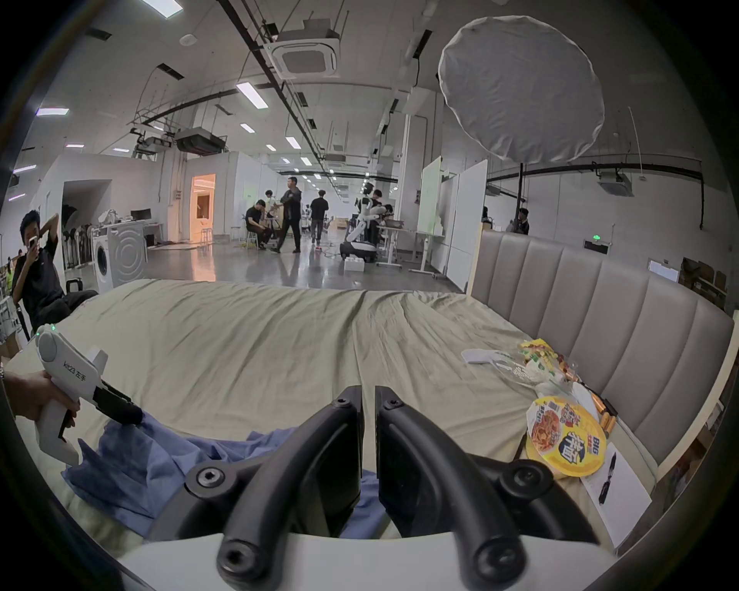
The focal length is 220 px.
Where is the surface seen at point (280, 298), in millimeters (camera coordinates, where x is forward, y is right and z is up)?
(789, -341, -8)

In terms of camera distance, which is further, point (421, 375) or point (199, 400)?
point (421, 375)

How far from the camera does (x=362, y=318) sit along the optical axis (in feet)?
2.32

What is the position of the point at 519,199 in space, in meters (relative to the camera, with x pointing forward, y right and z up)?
(1.097, 0.954, 0.614)

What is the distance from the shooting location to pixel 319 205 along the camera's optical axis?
5.04m

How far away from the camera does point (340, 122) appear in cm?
583.1

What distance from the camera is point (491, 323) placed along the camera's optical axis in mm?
722

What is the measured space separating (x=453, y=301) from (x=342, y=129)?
7.92m

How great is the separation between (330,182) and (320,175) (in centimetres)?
41.1

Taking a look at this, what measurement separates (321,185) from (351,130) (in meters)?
2.34

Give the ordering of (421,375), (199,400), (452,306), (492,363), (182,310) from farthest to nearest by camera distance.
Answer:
1. (452,306)
2. (182,310)
3. (492,363)
4. (421,375)
5. (199,400)

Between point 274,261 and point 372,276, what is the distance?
1.94m

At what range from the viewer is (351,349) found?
1.738 ft

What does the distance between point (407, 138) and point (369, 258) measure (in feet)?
12.79

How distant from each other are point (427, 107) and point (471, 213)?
4.82 m

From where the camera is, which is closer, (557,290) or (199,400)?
(199,400)

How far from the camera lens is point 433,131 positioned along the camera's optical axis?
489.1 cm

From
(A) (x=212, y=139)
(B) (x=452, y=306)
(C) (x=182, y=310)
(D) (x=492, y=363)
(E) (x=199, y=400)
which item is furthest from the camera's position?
(A) (x=212, y=139)

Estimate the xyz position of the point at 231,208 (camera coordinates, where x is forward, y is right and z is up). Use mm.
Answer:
(5624, -4356, 2753)

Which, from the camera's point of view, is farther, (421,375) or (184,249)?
(184,249)

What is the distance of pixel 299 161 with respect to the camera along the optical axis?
6.44m

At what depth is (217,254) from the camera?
4.10 m

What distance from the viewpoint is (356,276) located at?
3.26 m
